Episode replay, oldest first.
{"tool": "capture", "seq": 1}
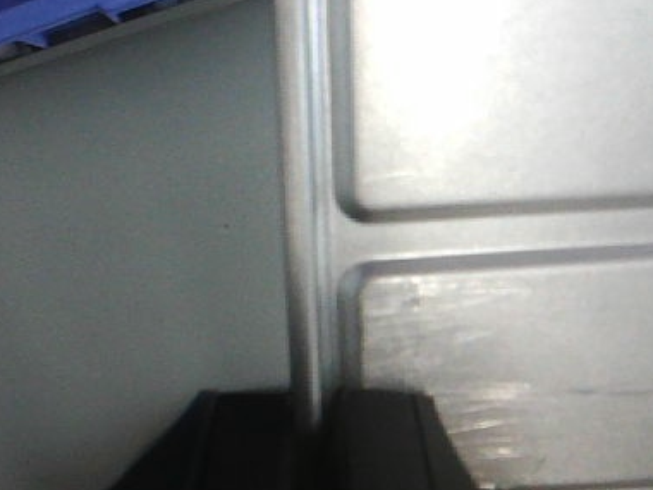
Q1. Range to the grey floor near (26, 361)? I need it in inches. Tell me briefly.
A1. Looks like 35.9 inches.

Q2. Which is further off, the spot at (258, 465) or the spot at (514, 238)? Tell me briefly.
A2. I'd go with the spot at (514, 238).

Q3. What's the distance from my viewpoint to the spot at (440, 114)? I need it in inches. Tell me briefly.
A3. Its depth is about 4.4 inches.

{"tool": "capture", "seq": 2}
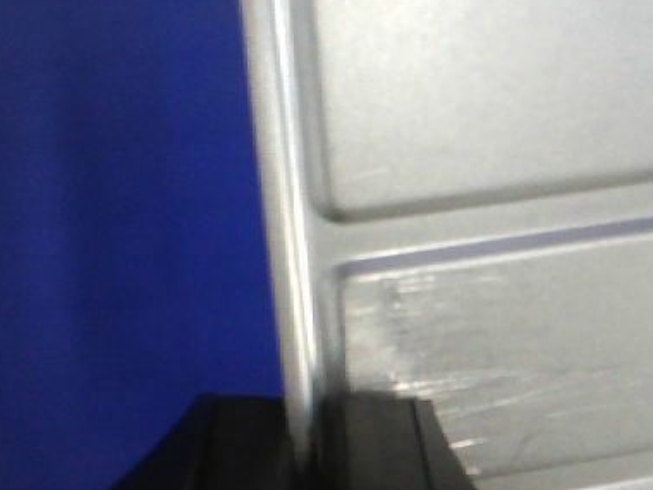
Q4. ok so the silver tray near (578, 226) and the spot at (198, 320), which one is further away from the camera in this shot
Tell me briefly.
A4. The spot at (198, 320) is more distant.

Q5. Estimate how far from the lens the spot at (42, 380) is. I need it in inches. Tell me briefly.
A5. It's roughly 10.9 inches from the lens.

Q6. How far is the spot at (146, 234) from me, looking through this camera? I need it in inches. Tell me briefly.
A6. About 11.6 inches.

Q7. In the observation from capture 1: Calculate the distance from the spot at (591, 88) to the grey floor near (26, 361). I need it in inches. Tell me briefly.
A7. About 35.0 inches, straight-line.

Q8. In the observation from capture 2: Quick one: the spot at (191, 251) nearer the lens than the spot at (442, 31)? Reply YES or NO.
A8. NO

